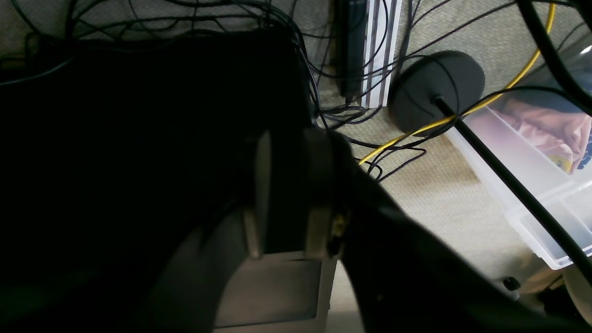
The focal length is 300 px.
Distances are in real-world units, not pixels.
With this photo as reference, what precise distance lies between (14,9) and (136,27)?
0.740 feet

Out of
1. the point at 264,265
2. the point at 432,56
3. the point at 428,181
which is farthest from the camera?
the point at 428,181

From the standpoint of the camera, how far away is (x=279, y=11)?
577 millimetres

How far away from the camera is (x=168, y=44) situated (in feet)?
1.922

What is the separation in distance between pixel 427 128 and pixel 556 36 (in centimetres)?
37.3

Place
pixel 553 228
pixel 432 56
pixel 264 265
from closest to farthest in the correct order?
pixel 264 265 < pixel 553 228 < pixel 432 56

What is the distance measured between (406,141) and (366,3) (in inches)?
15.95

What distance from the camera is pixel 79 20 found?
0.577 meters

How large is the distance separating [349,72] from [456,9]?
24.4 cm

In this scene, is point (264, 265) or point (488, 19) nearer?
point (264, 265)

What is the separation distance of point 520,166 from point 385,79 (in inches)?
14.60

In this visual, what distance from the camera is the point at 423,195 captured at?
99.0 cm

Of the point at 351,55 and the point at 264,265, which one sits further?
the point at 351,55

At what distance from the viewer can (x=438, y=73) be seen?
67.2 centimetres

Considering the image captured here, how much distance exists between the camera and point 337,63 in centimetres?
63.2

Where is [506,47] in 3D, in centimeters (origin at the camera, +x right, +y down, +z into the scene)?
(46.1, -26.1, 65.8)

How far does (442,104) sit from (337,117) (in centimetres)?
24.1

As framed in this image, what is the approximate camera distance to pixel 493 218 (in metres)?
1.104

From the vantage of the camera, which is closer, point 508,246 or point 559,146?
point 559,146

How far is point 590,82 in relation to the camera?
0.761 metres

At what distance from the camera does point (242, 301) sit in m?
0.339

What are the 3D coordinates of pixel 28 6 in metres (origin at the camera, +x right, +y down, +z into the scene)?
(-0.507, -0.302, 0.557)

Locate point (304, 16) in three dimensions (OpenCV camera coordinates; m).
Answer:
(0.016, -0.290, 0.582)
